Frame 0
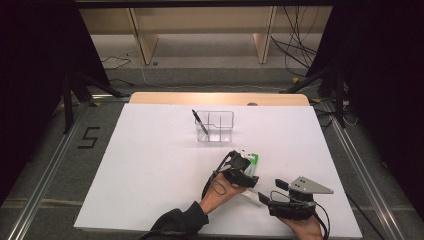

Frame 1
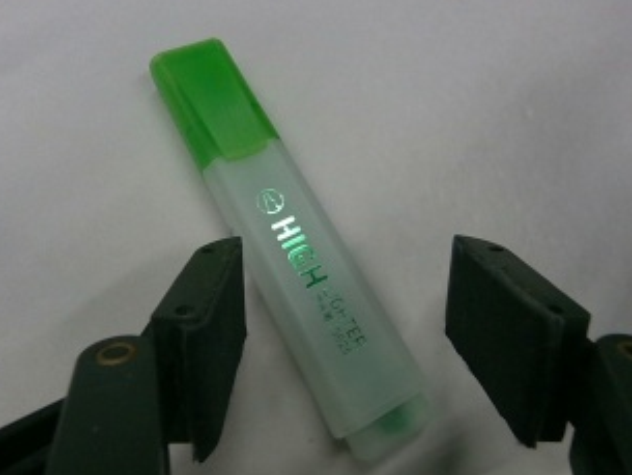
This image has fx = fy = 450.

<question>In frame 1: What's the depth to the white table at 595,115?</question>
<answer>166 mm.</answer>
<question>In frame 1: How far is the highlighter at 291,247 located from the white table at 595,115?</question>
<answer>132 mm.</answer>
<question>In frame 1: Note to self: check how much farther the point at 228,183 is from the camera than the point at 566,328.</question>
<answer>49 mm.</answer>
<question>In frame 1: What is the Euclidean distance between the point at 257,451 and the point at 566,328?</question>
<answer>74 mm.</answer>
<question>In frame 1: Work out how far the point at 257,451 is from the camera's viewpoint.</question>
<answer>105 mm.</answer>
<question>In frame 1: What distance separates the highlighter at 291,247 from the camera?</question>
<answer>111 mm.</answer>
